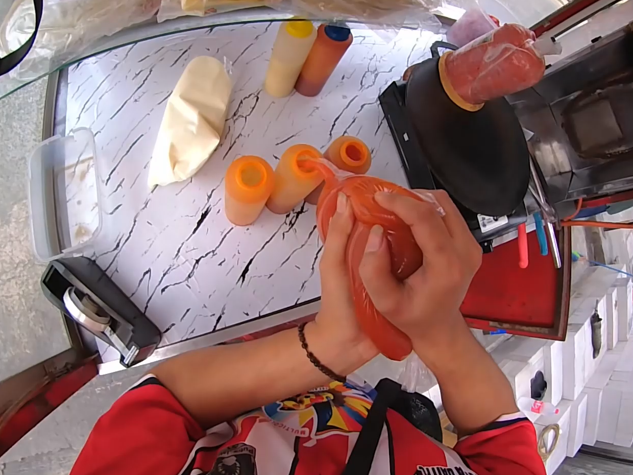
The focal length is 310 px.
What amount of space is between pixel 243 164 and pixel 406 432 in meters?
0.352

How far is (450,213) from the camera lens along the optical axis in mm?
209

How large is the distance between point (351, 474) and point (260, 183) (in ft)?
1.039

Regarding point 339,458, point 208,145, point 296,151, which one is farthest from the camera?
point 208,145

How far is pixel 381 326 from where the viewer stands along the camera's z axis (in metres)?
0.232

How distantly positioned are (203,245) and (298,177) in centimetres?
22.3

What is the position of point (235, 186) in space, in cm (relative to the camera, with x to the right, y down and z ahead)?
(-9.2, -5.8, 34.5)

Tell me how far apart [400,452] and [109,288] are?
485mm

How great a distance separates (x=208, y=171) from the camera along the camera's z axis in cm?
51.4

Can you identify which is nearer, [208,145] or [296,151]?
[296,151]

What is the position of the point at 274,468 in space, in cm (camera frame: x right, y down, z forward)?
(-3.6, 18.4, 20.0)

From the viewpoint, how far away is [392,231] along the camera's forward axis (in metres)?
0.219

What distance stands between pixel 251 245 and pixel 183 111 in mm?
256

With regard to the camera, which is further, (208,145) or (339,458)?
(208,145)

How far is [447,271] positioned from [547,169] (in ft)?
3.057

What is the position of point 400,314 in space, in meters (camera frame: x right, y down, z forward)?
(0.060, 0.054, 0.212)

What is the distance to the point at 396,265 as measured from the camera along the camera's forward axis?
217 mm

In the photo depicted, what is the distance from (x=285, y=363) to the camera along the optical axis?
0.258 metres

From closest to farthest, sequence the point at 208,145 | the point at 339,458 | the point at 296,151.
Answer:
the point at 339,458
the point at 296,151
the point at 208,145

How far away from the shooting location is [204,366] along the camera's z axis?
0.926 ft

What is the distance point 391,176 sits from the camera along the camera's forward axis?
24.49 inches

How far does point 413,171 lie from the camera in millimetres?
591
